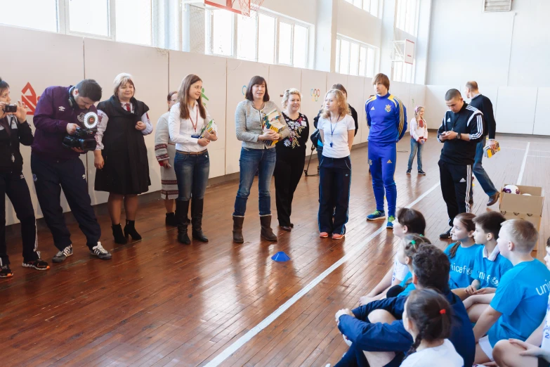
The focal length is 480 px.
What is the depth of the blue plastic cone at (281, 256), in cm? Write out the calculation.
Opposite edges: (271, 258), (290, 258)
Actual size ~ 17.8 cm
Size in pixels = 290 - 271 = 19 px
Depth = focal length * actual size / size in pixels = 480 * 17.8 / 19 = 449.7 cm
